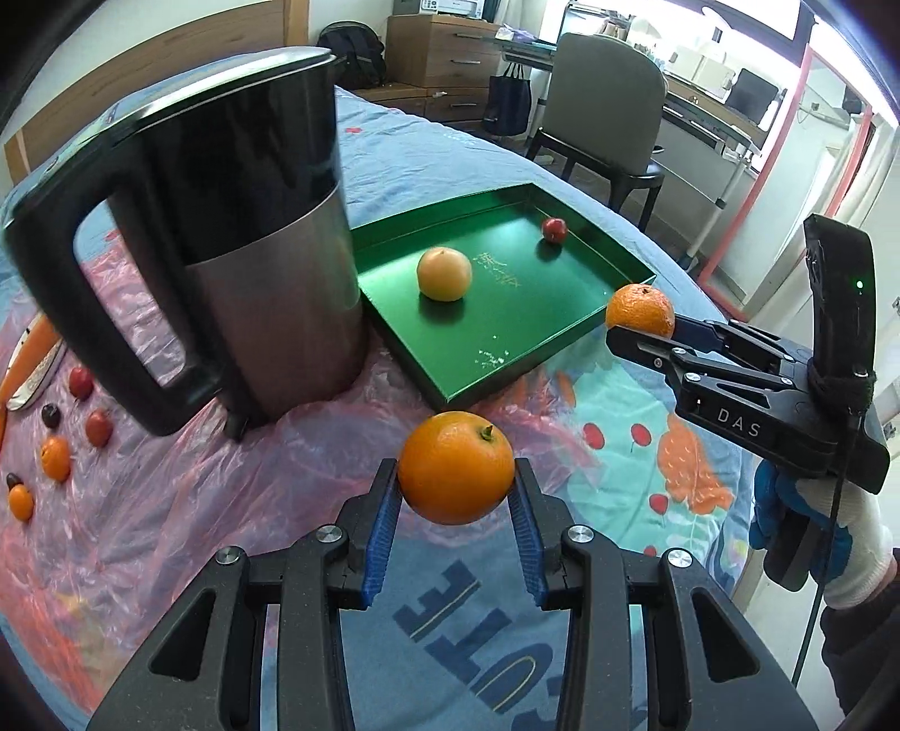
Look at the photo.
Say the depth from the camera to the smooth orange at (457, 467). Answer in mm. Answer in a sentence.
Looking through the camera, the smooth orange at (457, 467) is about 97 millimeters away.
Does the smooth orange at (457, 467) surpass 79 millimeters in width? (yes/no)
no
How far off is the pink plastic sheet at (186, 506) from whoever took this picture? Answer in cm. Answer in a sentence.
The distance between the lens and the pink plastic sheet at (186, 506) is 18.4 centimeters.
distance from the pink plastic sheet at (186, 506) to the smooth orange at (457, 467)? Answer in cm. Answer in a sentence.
distance from the pink plastic sheet at (186, 506) to the smooth orange at (457, 467) is roughly 22.4 centimeters
